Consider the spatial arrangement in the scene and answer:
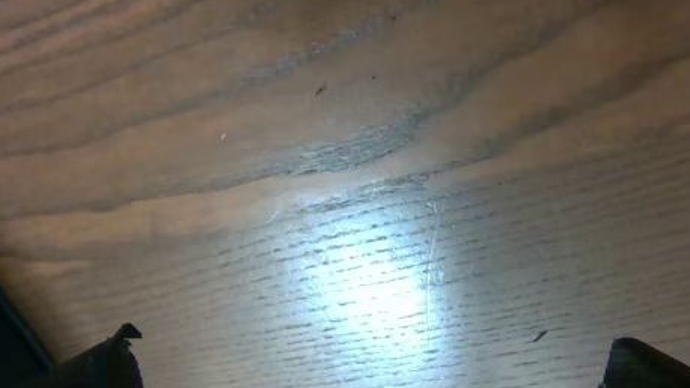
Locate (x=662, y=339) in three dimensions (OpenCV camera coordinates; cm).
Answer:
(11.4, 5.2, 16.8)

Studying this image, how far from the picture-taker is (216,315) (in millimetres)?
199

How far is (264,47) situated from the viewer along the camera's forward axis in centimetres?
15.4

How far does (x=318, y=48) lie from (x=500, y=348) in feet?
0.417

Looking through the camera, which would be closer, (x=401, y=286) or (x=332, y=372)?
(x=401, y=286)

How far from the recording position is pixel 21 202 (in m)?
0.194

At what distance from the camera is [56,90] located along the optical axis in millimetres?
173

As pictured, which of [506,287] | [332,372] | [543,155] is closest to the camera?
[543,155]

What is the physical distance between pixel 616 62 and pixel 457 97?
0.046 meters

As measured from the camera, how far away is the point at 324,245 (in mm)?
178

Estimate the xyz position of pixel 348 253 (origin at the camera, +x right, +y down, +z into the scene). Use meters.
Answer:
(0.002, 0.022, 0.178)

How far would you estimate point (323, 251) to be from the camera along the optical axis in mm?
179

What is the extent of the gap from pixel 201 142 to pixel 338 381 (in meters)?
0.111

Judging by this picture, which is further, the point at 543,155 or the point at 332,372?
the point at 332,372

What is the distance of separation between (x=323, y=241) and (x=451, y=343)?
0.064 meters

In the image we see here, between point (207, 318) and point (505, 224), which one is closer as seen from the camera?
point (505, 224)

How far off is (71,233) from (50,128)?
4.3 cm

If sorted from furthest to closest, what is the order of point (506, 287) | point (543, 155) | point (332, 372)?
point (332, 372) > point (506, 287) > point (543, 155)

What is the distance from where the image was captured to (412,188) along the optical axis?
0.538ft

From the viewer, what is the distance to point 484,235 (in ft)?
0.543

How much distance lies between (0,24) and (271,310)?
136 millimetres

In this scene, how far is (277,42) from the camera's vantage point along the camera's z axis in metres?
0.153

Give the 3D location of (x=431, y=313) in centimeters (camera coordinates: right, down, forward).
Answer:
(3.3, 4.5, 18.1)
